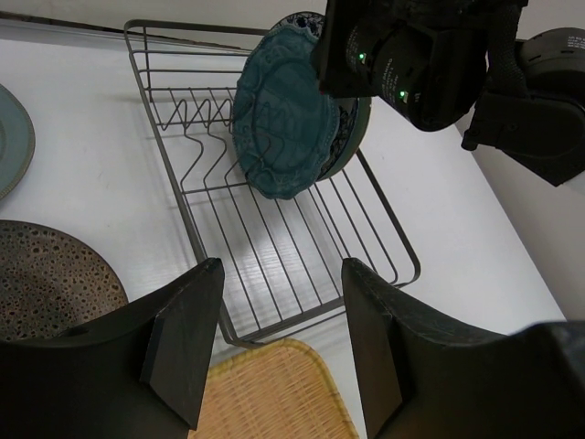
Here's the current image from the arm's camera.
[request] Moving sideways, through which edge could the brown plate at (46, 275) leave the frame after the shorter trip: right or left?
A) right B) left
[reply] B
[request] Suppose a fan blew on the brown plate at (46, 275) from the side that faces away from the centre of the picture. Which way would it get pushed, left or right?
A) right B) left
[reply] A
